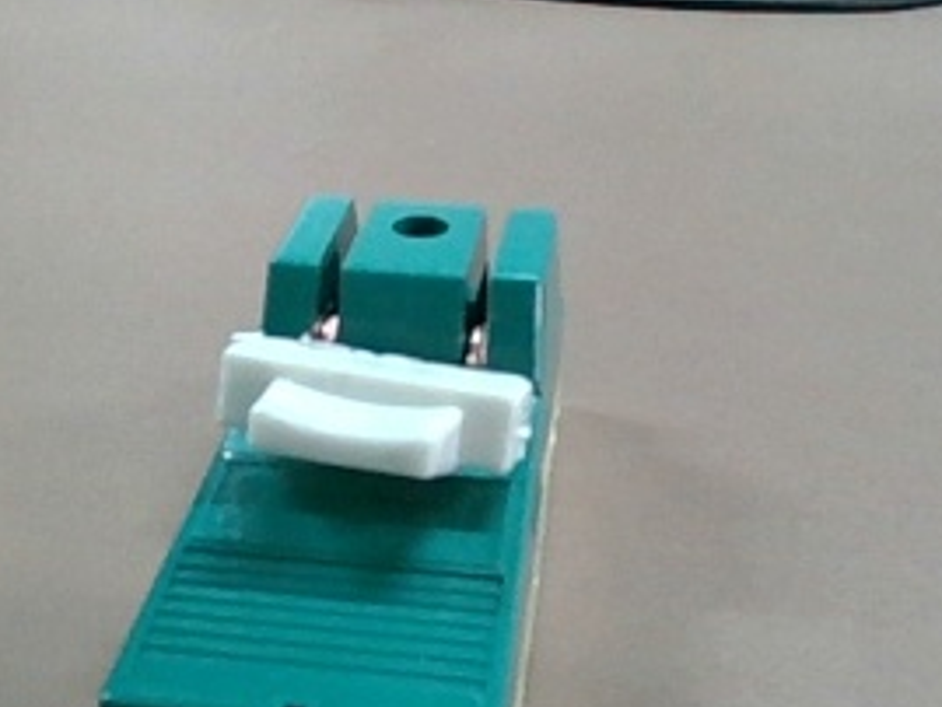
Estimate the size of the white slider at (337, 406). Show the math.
True size ≈ 3.8 cm
Opposite edges: (221, 388), (526, 435)
Size in pixels = sqrt((526 - 221)^2 + (435 - 388)^2) = 309 px
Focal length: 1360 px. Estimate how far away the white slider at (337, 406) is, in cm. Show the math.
Distance = focal length * true size / size in pixels = 1360 * 3.8 / 309 = 16.7 cm
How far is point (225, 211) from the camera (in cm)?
34.0
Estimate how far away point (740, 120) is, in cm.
40.9
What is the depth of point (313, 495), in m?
0.175
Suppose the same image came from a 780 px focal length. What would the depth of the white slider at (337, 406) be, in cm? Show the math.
Distance = focal length * true size / size in pixels = 780 * 3.8 / 309 = 9.6 cm
